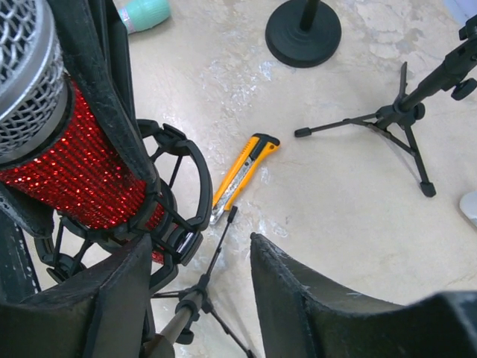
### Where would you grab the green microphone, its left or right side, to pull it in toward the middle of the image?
right

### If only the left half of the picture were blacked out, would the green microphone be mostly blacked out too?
yes

